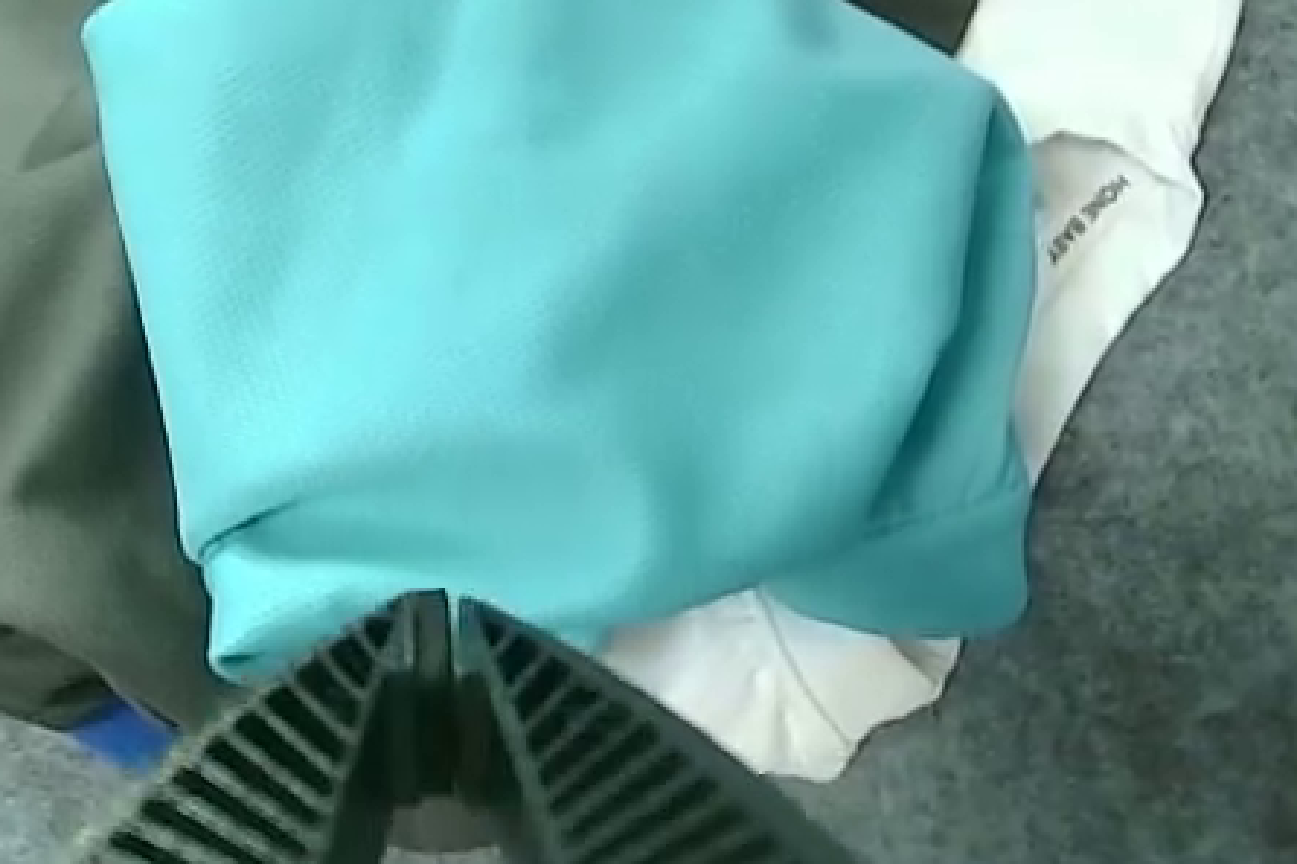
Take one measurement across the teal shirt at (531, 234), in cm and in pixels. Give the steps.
Actual size: about 15.6 cm
Endpoints: (131, 259), (1031, 203)
Size in the image = sqrt((1031 - 131)^2 + (259 - 203)^2) = 902 px
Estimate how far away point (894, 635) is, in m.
0.253
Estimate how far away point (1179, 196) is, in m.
0.287
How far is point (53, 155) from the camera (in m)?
0.272
